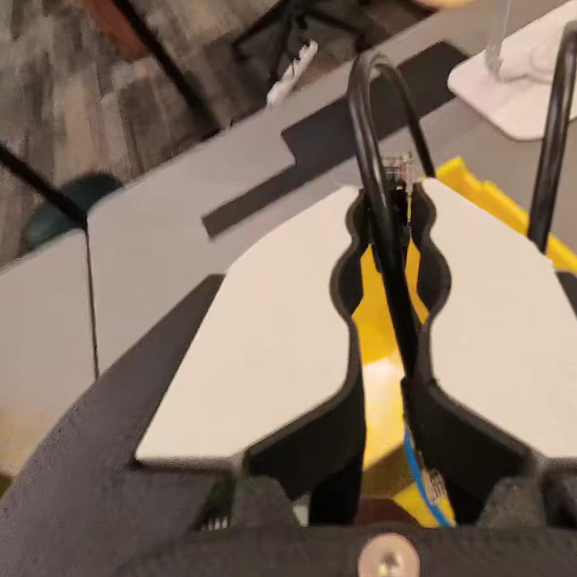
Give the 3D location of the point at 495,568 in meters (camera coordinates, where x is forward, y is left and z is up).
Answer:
(0.049, -0.021, -0.028)

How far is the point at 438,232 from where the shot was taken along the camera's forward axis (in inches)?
3.91

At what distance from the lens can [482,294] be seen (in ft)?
0.274

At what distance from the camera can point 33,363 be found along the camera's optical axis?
596 millimetres

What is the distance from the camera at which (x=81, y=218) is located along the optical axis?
1.847m

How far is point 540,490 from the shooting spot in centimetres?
5.9

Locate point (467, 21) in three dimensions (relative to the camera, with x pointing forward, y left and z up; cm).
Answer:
(58.8, -24.2, 36.3)

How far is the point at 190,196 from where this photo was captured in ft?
2.075

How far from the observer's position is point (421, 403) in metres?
0.076

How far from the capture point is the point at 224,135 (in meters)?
0.674

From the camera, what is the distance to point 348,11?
2.094 metres
